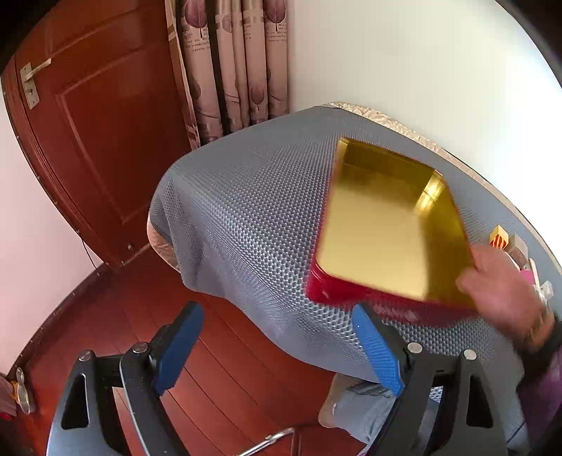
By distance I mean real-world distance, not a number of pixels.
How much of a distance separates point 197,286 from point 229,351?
33.3cm

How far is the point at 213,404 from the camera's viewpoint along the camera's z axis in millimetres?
553

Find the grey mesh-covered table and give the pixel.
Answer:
(253, 210)

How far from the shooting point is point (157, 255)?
0.864 m

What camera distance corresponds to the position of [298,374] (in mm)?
628

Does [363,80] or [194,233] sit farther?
[363,80]

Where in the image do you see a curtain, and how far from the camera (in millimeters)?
(232, 63), 522 millimeters

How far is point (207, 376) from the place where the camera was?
2.017ft

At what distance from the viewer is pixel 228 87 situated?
1.895ft

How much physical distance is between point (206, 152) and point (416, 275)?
0.397 metres

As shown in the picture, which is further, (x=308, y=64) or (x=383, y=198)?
(x=308, y=64)

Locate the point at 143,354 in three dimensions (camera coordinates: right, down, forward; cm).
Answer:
(-5.1, 4.4, 6.1)

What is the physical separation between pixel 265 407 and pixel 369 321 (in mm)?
708

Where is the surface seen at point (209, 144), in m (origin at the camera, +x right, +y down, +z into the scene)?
(-0.138, -0.189, 0.386)

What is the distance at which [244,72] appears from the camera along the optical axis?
22.83 inches

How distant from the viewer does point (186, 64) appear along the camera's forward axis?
0.454 m

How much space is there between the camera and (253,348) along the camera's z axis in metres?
0.684

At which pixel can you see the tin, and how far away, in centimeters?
(380, 234), 25.5 centimeters

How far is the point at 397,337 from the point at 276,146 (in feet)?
1.215

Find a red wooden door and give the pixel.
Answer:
[91, 116]

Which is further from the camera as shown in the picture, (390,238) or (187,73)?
(187,73)
